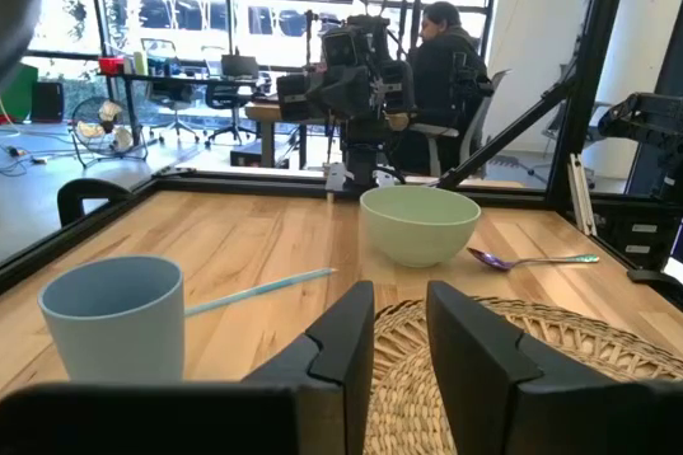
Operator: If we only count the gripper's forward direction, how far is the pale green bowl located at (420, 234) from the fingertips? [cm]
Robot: About 35.2 centimeters along the axis.
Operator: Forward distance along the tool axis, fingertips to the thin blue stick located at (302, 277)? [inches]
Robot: Still 13.5 inches.
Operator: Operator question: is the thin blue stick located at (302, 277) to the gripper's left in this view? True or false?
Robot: True
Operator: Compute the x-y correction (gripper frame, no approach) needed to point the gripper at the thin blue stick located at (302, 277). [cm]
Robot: To center the thin blue stick located at (302, 277) on the tool axis, the gripper moves 8.6 centimeters to the left and 16.3 centimeters down.
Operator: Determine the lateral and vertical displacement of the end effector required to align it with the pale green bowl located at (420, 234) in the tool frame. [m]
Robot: The gripper should go 0.052 meters to the right and 0.112 meters down.
